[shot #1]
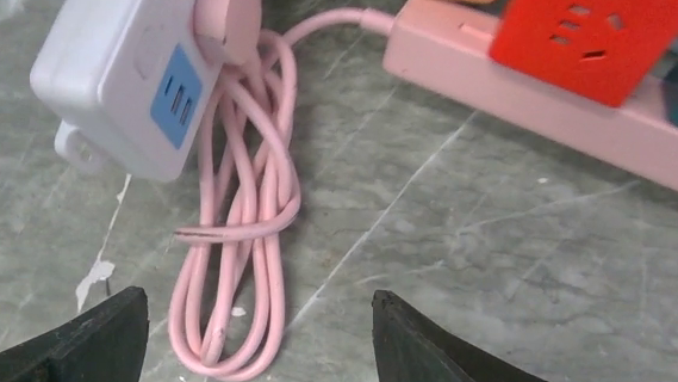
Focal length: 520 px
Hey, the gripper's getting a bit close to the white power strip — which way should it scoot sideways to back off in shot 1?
right
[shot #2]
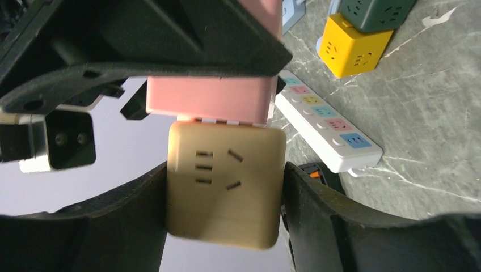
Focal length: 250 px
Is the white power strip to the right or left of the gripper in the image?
right
